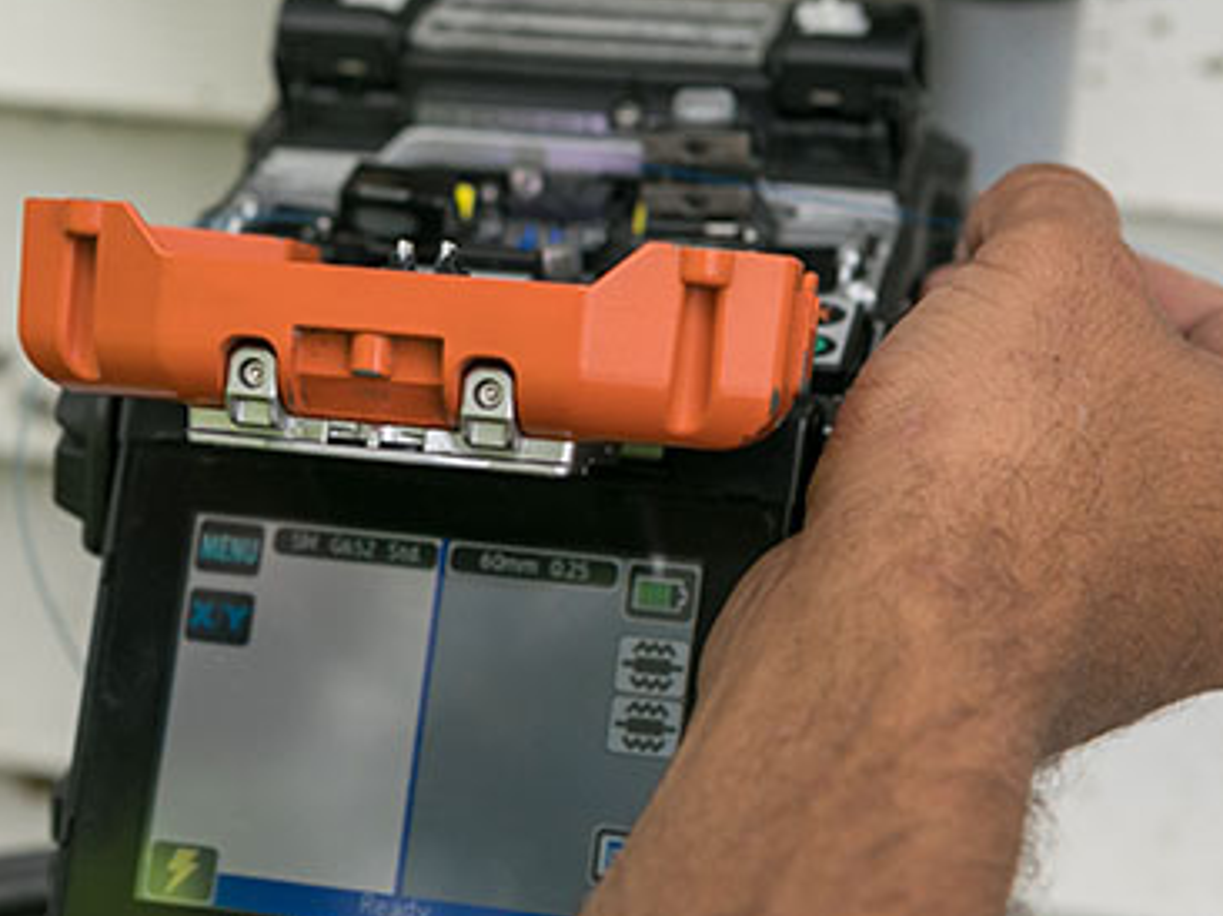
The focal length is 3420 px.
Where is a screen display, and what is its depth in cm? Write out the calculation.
Pixel: (409, 730)
Edges: (162, 763), (683, 690)
Size in pixels = √((683 - 162)² + (763 - 690)²) = 526 px
Physical size ≈ 8.6 cm
Depth = focal length · physical size / size in pixels = 3420 · 8.6 / 526 = 55.9 cm
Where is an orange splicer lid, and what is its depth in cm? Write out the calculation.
Pixel: (419, 332)
Edges: (25, 299), (806, 359)
Size in pixels = √((806 - 25)² + (359 - 299)²) = 783 px
Physical size ≈ 11.9 cm
Depth = focal length · physical size / size in pixels = 3420 · 11.9 / 783 = 52.0 cm
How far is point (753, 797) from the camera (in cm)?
50.0
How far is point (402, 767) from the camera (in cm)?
56.1
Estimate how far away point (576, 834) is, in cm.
55.4
